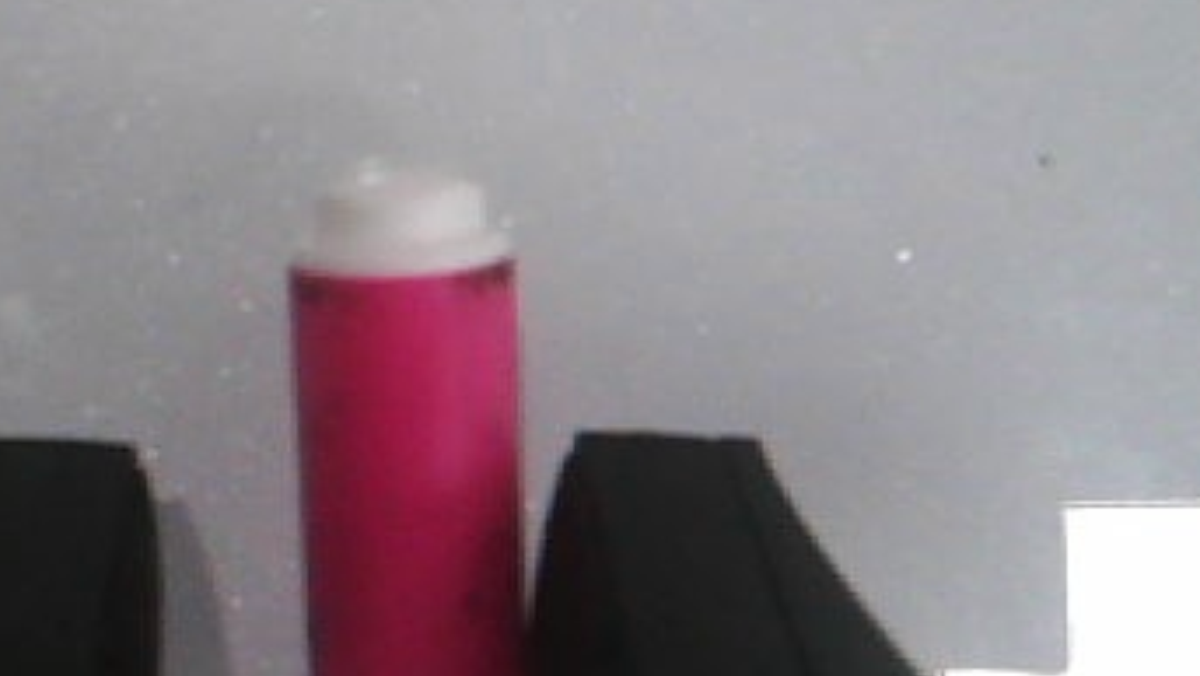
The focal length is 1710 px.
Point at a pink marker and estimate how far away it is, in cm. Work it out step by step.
Position in the image: (407, 309)
Opposite edges: (309, 606), (519, 596)
Size in the image = √((519 − 309)² + (606 − 596)²) = 210 px
Physical size ≈ 1.4 cm
Depth = focal length × physical size / size in the image = 1710 × 1.4 / 210 = 11.4 cm
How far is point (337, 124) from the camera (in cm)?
12.2
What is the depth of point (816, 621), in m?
0.09
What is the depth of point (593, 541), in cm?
10.2
